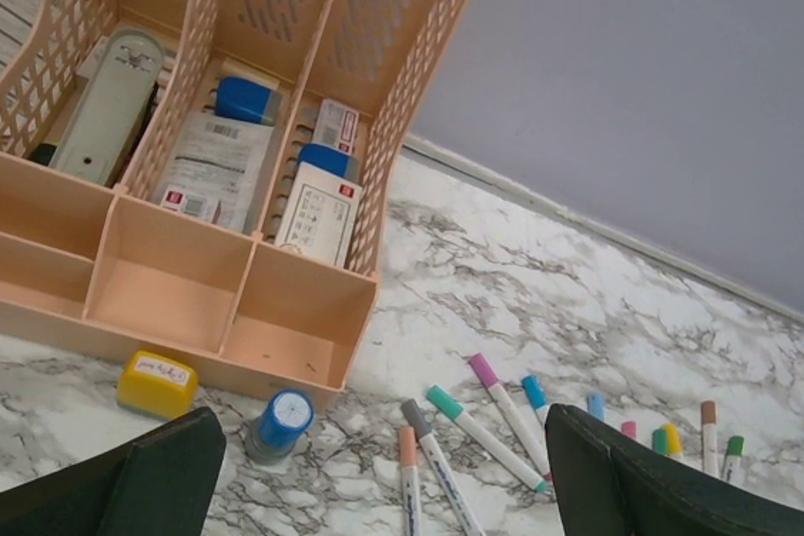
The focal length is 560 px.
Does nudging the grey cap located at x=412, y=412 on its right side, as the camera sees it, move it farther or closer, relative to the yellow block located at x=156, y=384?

closer

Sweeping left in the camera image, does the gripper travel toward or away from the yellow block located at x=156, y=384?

toward

